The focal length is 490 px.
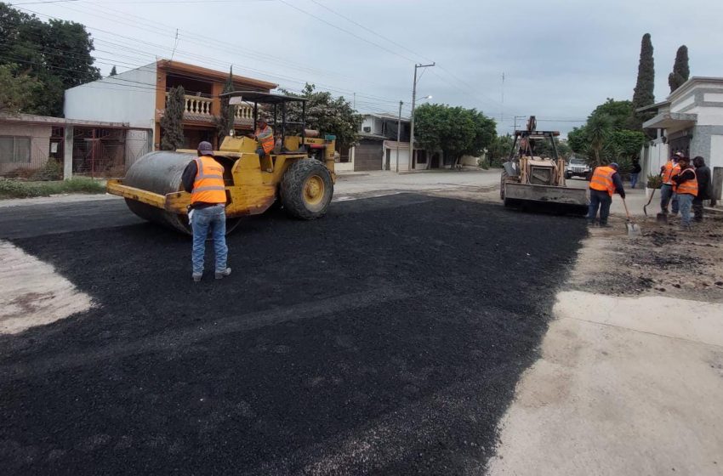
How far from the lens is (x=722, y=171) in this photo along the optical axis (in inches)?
520

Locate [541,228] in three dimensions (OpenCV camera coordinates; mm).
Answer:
(3674, -200, 9969)

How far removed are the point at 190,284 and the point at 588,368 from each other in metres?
4.03

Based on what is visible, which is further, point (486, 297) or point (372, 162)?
point (372, 162)

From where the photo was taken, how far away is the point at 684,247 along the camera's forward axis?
8.45 metres

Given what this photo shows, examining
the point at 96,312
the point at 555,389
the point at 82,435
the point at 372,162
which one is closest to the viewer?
the point at 82,435

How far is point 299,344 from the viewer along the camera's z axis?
4.03 metres

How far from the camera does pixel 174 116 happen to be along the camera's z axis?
21297 mm

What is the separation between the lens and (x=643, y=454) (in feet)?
9.73

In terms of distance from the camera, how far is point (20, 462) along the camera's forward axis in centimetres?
257

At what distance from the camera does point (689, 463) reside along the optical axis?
2.89 m

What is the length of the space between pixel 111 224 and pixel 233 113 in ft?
43.3

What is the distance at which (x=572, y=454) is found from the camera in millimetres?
2947

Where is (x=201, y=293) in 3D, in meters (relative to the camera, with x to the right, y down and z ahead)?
(-1.68, 0.59, 5.13)

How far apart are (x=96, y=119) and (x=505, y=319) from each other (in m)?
28.0

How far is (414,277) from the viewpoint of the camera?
605 centimetres

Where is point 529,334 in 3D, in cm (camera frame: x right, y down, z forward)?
(157, 90, 457)

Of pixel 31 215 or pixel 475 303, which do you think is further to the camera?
pixel 31 215

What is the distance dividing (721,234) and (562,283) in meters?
5.79

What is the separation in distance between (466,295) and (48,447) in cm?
410

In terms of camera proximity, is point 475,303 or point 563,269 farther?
point 563,269

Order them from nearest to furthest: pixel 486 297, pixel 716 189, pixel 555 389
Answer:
1. pixel 555 389
2. pixel 486 297
3. pixel 716 189

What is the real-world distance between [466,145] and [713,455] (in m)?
44.9
